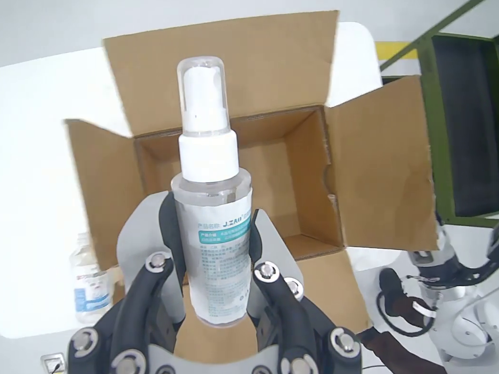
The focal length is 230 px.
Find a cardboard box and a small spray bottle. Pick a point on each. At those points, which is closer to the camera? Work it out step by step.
Cardboard box: pixel (342, 176), depth ≈ 35.8 cm
Small spray bottle: pixel (212, 192), depth ≈ 10.1 cm
Comparison: 10.1 < 35.8
Answer: small spray bottle
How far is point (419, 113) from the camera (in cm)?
26.2
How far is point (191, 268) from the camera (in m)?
0.125
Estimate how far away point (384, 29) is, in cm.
118.0
